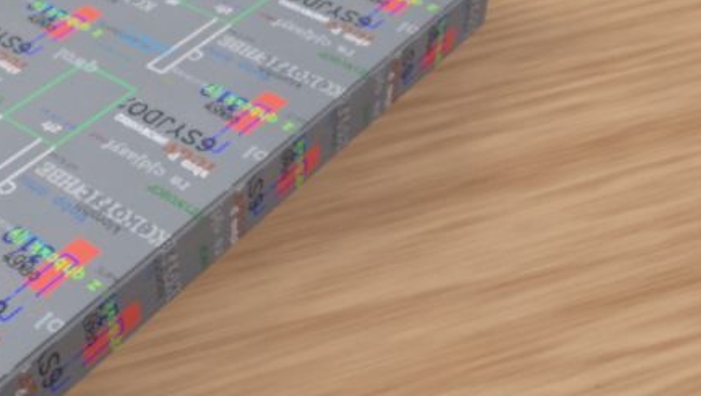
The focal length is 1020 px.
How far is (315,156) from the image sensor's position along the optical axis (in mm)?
236

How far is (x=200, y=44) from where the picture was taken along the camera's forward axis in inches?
9.75

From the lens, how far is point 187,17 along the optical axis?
0.256 m

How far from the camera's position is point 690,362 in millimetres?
205

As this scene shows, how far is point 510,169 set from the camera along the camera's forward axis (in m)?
0.244

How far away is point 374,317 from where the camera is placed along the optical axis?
0.209 m

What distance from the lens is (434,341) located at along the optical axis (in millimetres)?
205
